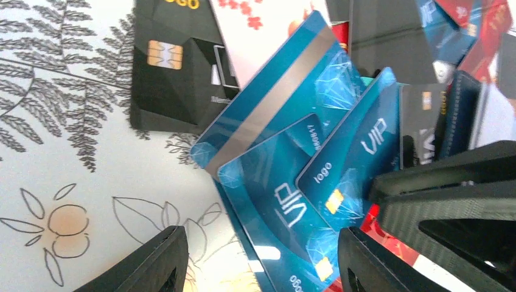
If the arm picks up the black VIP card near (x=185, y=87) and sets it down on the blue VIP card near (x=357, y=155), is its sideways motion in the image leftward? No
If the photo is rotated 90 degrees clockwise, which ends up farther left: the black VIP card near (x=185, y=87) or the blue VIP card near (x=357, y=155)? The blue VIP card
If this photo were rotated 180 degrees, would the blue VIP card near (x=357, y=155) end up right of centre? No
